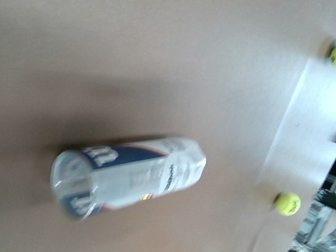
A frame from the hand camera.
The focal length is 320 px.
the can located at (129, 177) grasp width: 7cm
the can located at (129, 177) camera distance: 35cm
